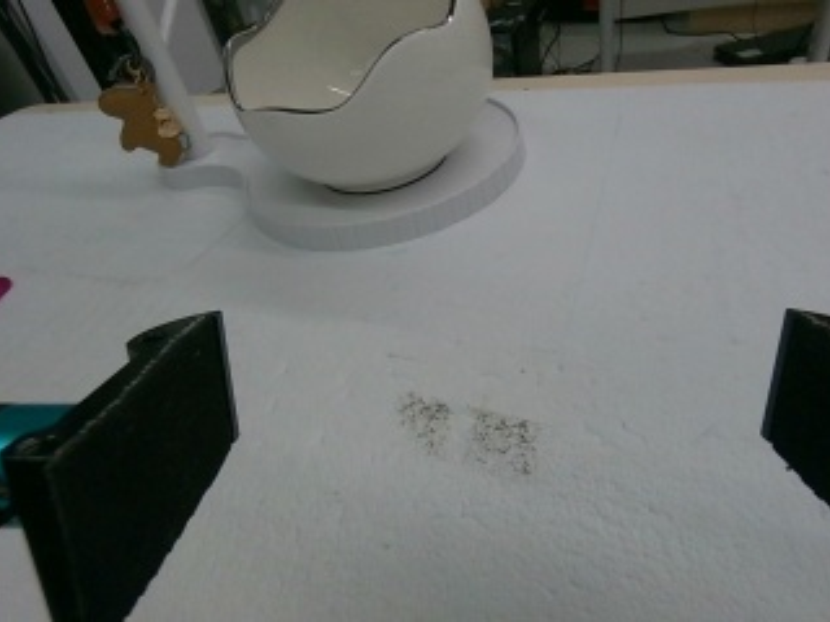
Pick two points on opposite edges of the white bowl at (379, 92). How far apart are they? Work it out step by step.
Real size ≈ 12.5 cm
Edge pixels: (232, 95), (486, 95)
Size in pixels = 486 - 232 = 254 px
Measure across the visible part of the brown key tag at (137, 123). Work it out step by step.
Real size ≈ 3.4 cm
Edge pixels: (121, 135), (164, 106)
Size in pixels = sqrt((164 - 121)^2 + (135 - 106)^2) = 52 px
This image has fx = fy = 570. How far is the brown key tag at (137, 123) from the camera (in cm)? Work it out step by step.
Depth = focal length * real size / size in pixels = 570 * 3.4 / 52 = 37.3 cm
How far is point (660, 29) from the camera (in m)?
2.297
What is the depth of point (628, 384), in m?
0.191
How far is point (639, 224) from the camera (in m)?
0.258
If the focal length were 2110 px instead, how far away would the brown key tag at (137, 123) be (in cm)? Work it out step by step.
Depth = focal length * real size / size in pixels = 2110 * 3.4 / 52 = 138.0 cm
